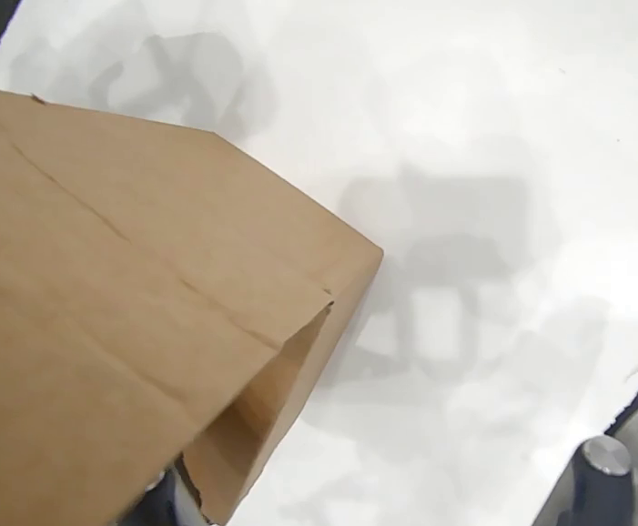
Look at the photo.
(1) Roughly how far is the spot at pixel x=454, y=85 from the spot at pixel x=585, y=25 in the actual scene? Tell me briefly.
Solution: Straight line: 4.6 centimeters.
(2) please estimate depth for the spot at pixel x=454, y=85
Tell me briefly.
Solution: Looks like 15.6 centimeters.
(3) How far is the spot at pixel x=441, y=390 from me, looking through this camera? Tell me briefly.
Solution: The spot at pixel x=441, y=390 sits about 17.6 centimeters away.
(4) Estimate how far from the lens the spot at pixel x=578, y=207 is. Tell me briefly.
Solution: 15.0 centimeters from the camera.
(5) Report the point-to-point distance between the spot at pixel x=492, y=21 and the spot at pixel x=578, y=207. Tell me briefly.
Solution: About 6.9 centimeters, straight-line.
